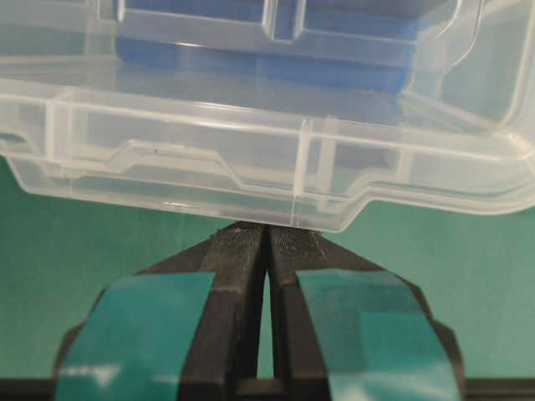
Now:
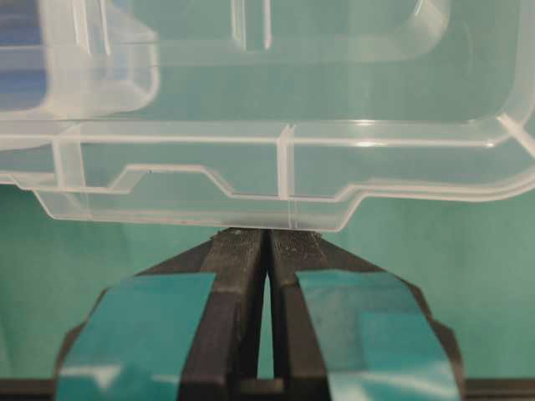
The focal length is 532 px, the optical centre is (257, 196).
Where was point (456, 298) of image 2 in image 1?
out of view
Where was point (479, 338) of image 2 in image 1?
out of view
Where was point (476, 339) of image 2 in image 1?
out of view
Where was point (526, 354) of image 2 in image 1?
out of view
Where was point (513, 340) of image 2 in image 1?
out of view
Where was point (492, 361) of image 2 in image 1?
out of view
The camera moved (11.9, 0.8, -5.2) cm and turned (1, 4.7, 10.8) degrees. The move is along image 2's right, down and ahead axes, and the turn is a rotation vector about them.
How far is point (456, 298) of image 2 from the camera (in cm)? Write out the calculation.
Match in image 1: out of view, so can't triangulate
Depth ≈ 38.6 cm
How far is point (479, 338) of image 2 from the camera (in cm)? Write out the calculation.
Match in image 1: out of view, so can't triangulate
Depth ≈ 39.1 cm
